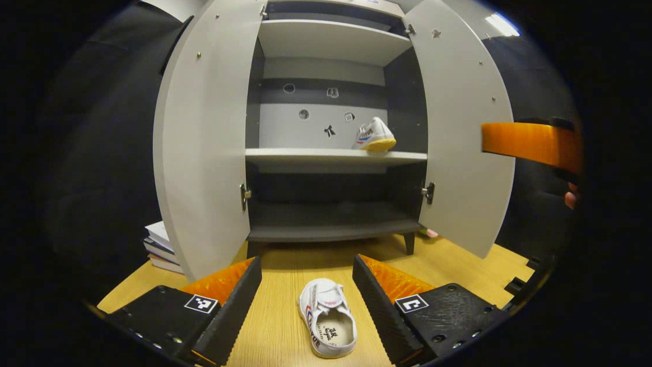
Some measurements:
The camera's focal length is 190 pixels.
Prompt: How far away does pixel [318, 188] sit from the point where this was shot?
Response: 26 inches.

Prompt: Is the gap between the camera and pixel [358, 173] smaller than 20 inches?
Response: No.

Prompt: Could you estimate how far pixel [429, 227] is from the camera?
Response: 17 inches.

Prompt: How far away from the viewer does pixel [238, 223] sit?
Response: 13 inches.

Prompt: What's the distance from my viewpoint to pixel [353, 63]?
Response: 22 inches.

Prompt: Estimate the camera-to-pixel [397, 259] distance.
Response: 18 inches.

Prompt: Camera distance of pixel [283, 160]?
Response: 18 inches.

